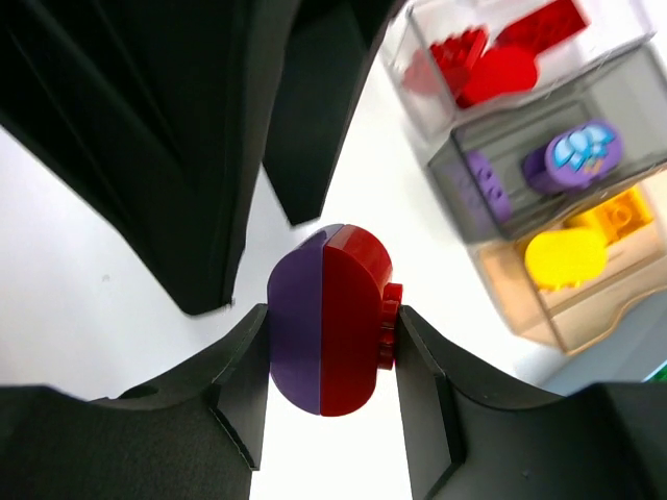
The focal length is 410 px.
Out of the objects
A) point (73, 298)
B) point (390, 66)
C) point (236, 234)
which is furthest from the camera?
point (390, 66)

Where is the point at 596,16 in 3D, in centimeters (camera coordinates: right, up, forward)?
(21.9, 20.5, 34.7)

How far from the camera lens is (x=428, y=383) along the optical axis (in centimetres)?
8.9

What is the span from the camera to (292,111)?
0.482ft

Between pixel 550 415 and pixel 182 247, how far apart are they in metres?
0.077

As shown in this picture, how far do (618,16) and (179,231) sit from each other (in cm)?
42.8

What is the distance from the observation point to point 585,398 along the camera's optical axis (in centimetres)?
3.9

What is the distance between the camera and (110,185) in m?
0.088

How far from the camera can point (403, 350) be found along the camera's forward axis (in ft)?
0.400

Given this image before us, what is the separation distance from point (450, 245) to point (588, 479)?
0.938 feet

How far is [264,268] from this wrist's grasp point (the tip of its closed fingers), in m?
0.161

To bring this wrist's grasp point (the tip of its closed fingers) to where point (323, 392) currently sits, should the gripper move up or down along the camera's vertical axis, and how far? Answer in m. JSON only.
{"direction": "down", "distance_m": 0.025}

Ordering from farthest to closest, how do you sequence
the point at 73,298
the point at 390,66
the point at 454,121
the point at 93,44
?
the point at 390,66, the point at 73,298, the point at 454,121, the point at 93,44

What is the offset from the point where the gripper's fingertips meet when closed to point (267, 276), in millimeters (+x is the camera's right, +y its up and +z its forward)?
(-51, 6, 151)

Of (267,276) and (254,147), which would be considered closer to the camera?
(254,147)

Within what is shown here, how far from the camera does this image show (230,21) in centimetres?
6.2

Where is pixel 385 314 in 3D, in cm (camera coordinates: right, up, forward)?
(1.4, -1.9, 13.0)

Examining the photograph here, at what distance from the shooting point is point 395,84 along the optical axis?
0.324 m

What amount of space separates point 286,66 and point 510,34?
248 mm

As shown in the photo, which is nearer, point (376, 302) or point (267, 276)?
point (376, 302)

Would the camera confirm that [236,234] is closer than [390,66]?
Yes

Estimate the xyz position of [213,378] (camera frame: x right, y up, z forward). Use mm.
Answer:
(-26, -25, 82)

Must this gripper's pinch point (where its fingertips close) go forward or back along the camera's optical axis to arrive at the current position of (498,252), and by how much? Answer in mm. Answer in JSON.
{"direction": "forward", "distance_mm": 133}

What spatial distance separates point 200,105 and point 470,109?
22.6 cm

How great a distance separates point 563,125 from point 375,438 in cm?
29.1

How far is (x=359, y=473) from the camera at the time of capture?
29.5 cm

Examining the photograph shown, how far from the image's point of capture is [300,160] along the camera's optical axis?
15.3 centimetres
